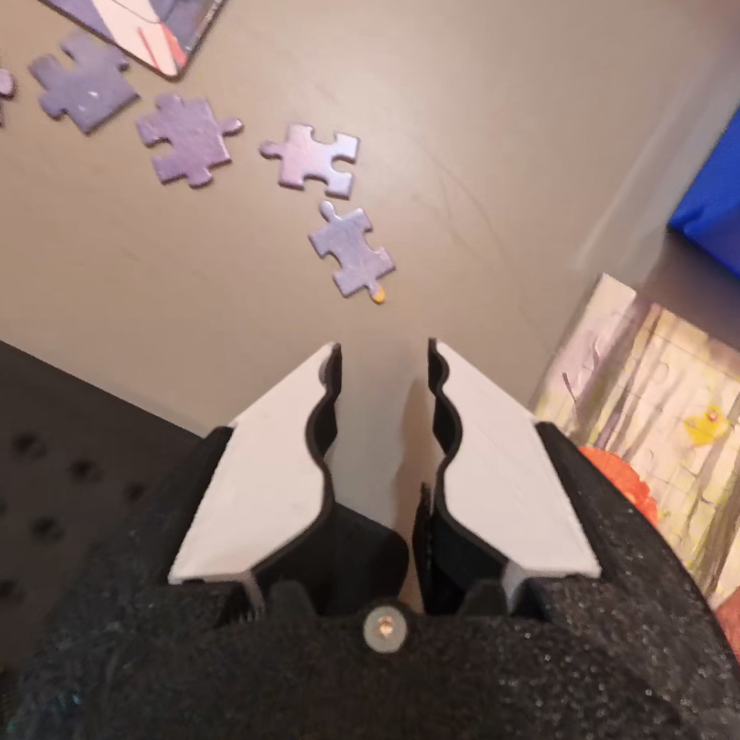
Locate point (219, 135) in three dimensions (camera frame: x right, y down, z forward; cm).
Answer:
(-6.3, -9.8, 17.1)

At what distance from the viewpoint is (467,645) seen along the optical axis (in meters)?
0.048

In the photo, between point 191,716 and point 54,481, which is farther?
point 54,481

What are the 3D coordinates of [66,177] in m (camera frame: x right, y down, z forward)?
(-0.124, -0.078, 0.169)

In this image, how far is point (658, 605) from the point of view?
5.4cm

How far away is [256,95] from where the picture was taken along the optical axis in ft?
0.569

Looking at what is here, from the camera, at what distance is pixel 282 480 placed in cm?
7.9

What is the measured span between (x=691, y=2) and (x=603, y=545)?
26.5cm

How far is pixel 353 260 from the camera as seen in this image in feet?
0.571

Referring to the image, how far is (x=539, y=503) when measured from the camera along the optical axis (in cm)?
7.1

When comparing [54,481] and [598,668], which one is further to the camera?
[54,481]

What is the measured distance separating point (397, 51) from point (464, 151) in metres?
0.052

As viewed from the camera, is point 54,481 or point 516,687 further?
point 54,481

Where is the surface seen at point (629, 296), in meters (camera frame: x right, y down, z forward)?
(0.126, -0.034, 0.180)

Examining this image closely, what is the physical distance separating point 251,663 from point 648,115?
25.6 cm

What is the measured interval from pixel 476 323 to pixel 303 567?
0.452 feet

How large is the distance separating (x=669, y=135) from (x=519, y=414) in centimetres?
18.7

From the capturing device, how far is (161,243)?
0.561 ft

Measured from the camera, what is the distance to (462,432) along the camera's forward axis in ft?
0.294

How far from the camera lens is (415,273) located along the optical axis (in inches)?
6.96

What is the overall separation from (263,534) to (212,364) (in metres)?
0.119
